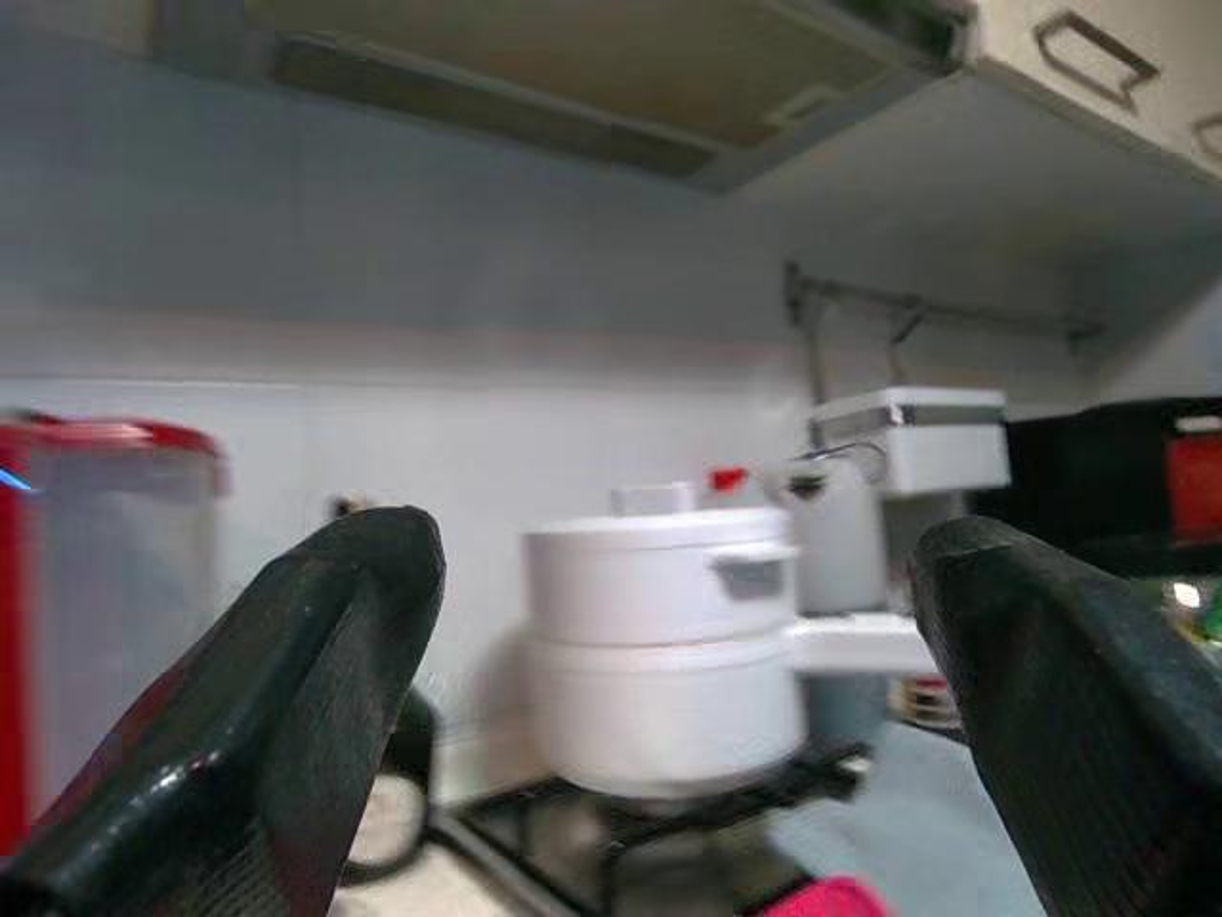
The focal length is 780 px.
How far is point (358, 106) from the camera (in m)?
0.649
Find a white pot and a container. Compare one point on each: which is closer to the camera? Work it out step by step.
White pot: pixel (655, 721), depth ≈ 46.6 cm
Container: pixel (940, 438), depth ≈ 88.2 cm
Comparison: 46.6 < 88.2
Answer: white pot
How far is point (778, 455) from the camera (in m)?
0.910
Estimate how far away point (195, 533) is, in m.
0.388
